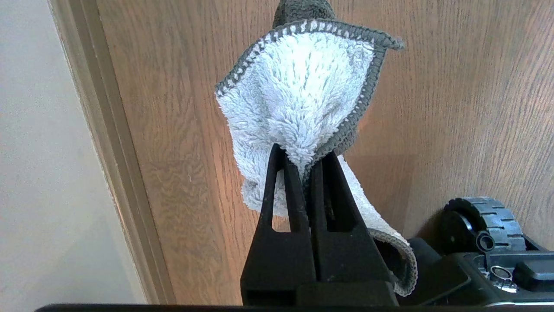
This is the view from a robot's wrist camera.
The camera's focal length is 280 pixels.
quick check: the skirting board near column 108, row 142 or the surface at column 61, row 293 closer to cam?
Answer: the surface at column 61, row 293
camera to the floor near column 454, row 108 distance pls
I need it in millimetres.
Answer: roughly 467 millimetres
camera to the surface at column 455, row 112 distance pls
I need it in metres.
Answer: roughly 0.469 metres
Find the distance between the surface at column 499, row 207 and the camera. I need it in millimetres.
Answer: roughly 452 millimetres
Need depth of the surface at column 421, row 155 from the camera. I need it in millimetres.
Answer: roughly 503 millimetres
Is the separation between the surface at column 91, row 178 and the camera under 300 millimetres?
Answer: no
